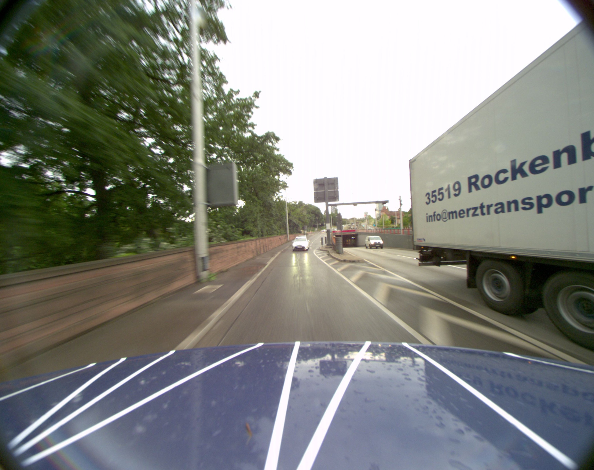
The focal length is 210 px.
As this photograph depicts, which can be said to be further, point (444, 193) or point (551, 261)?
point (444, 193)

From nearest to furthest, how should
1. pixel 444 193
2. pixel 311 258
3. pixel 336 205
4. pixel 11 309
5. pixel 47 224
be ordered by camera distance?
pixel 11 309 → pixel 444 193 → pixel 47 224 → pixel 311 258 → pixel 336 205

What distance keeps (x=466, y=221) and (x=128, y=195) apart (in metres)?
15.2

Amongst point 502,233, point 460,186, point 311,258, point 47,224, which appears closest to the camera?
point 502,233

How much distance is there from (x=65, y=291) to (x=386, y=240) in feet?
124

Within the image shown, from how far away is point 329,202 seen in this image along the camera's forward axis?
1011 inches

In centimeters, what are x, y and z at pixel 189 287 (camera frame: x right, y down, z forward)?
(-336, 154, 646)

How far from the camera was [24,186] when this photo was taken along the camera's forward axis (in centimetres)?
663

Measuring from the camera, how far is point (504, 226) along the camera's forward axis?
141 inches

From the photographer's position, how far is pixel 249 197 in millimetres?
28152

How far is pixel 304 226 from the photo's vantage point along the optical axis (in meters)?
77.0

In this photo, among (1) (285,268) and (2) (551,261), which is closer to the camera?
(2) (551,261)

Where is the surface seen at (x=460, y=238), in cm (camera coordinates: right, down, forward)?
(367, 3, 470)

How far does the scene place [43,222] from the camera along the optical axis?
8703mm

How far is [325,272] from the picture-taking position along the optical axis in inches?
376

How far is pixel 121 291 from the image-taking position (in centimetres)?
407

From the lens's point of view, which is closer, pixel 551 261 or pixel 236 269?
pixel 551 261

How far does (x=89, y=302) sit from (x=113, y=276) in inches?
24.2

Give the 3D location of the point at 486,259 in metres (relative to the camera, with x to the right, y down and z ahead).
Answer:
(3.62, 0.42, 4.00)

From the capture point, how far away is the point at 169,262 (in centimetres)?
571

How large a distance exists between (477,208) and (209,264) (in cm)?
826

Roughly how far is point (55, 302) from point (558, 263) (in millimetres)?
6992

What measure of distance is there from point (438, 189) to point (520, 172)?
7.14ft
